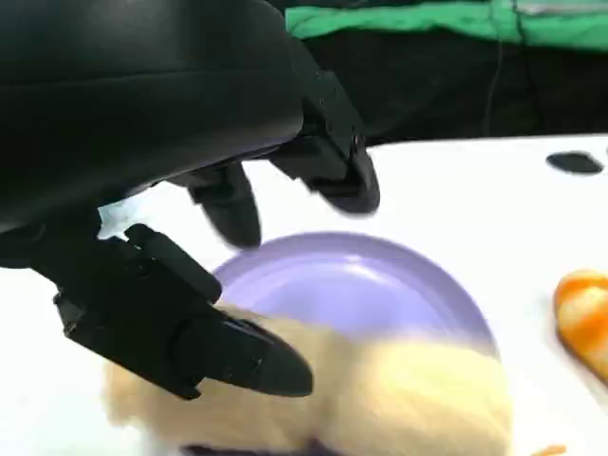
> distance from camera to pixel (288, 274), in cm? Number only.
30.2
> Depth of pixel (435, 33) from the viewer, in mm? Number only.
691
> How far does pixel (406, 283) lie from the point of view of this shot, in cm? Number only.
28.1
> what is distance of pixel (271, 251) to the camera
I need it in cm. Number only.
30.5
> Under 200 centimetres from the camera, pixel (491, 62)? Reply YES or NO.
YES
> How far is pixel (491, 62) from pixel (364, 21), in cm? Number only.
25.6
